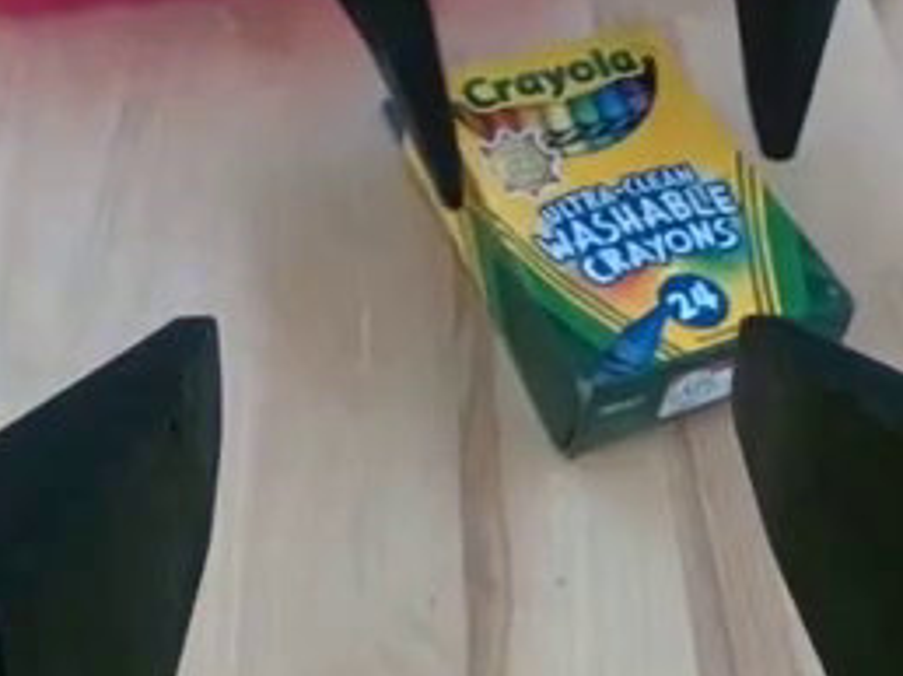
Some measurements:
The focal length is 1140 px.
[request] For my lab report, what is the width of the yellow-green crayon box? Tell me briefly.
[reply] Around 74 millimetres, I'd say.
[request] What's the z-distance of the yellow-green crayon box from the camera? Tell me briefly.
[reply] 269 millimetres.
